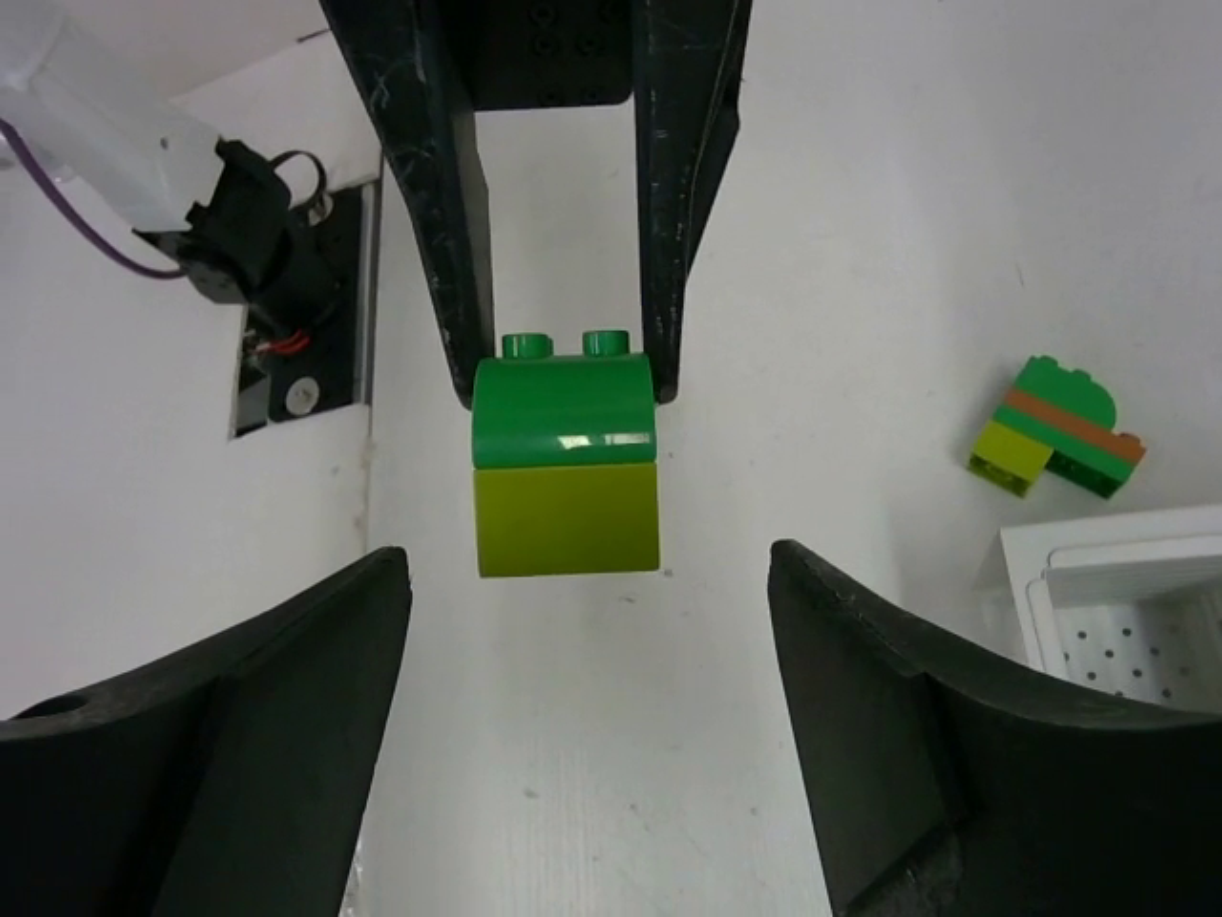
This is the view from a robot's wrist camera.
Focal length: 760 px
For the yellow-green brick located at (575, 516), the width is 1.9 centimetres.
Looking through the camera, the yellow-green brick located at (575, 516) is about 13.0 centimetres away.
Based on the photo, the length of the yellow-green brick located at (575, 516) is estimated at 3.1 centimetres.
